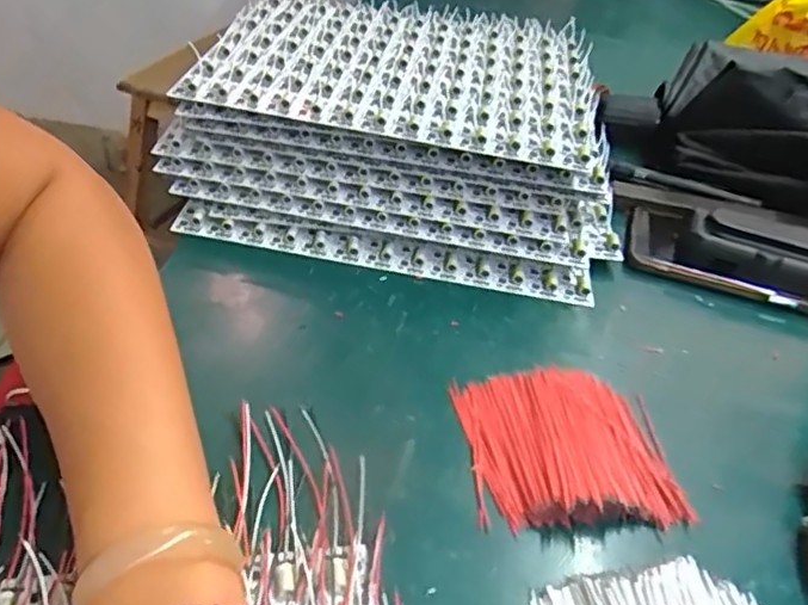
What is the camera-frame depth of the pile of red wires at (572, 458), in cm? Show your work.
Edges: (477, 512), (695, 512)
Actual size parallel to the image plane ≈ 11.3 cm
Size in pixels = 695 - 477 = 218 px
Focal length ≈ 700 px
Distance from the camera = focal length * actual size / size in pixels = 700 * 11.3 / 218 = 36.3 cm
